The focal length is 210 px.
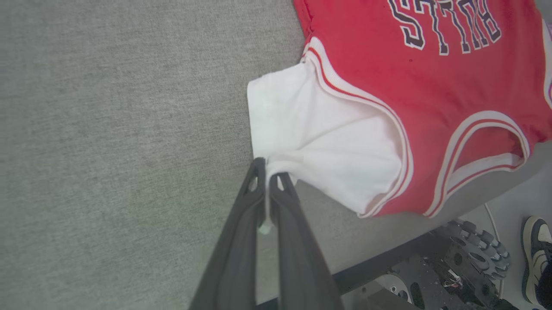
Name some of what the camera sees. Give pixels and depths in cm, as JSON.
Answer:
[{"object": "white sleeve", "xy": [319, 141], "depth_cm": 14.9}]

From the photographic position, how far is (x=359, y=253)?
18.3 cm

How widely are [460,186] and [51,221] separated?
1.074 feet

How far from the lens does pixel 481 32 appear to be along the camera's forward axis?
218 millimetres

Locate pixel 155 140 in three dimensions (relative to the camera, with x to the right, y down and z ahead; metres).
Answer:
(-0.078, -0.004, 0.136)

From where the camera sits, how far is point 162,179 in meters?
0.136

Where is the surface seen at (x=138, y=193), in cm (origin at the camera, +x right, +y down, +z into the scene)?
(-8.7, 3.0, 13.2)

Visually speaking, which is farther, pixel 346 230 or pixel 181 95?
pixel 346 230

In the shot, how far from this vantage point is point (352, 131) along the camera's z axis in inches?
6.03

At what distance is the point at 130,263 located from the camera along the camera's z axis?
0.130 meters

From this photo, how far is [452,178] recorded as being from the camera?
0.196m

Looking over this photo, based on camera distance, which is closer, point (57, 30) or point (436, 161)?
point (57, 30)

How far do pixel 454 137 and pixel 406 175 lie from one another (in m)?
0.086

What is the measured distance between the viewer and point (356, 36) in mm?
173

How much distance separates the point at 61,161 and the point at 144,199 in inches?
2.14

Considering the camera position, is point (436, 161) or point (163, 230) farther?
point (436, 161)

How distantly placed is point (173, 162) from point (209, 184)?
0.028 m

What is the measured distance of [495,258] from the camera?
0.403 meters
